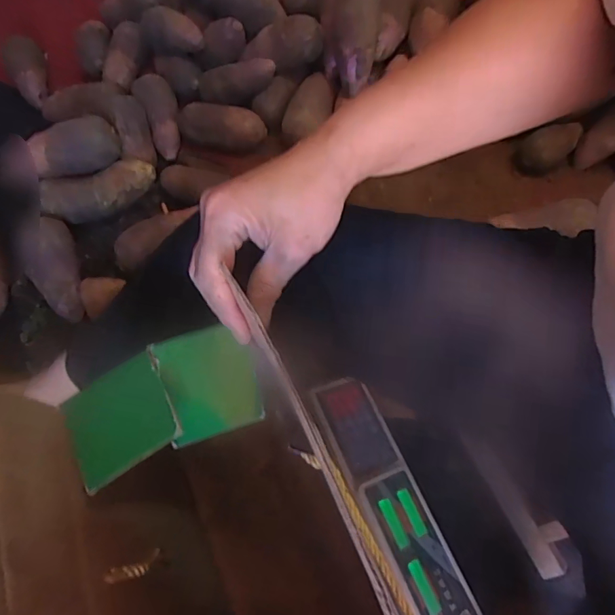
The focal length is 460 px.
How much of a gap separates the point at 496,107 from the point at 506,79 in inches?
0.66

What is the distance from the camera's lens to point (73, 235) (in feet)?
2.468

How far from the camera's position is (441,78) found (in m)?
0.262

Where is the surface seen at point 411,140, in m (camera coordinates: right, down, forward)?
(0.062, -0.100, 0.276)

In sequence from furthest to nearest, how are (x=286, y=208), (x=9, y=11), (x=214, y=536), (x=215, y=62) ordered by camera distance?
(x=9, y=11), (x=215, y=62), (x=214, y=536), (x=286, y=208)

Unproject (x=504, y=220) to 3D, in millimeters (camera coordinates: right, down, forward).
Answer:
(295, -131, 686)

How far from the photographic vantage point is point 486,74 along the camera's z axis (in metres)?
0.262

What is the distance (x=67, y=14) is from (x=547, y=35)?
1.055 m

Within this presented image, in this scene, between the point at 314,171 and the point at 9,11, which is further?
the point at 9,11

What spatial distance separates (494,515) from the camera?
2.026 ft

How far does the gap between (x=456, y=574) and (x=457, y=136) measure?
19.59 inches

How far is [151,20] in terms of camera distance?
0.829 metres

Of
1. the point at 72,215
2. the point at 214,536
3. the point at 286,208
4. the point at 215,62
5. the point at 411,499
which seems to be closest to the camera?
the point at 286,208

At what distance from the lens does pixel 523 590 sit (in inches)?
22.28

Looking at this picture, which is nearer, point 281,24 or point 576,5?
point 576,5

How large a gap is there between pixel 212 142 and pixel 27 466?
0.676 m

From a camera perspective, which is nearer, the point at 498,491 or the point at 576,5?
the point at 576,5

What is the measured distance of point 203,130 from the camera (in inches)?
31.50

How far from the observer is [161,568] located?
367 mm

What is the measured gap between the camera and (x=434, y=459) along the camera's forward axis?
0.655 metres

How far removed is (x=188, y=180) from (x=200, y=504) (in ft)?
1.656

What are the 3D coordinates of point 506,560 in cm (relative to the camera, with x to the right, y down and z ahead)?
(25.5, 32.5, 58.8)

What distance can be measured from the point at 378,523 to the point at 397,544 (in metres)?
0.033
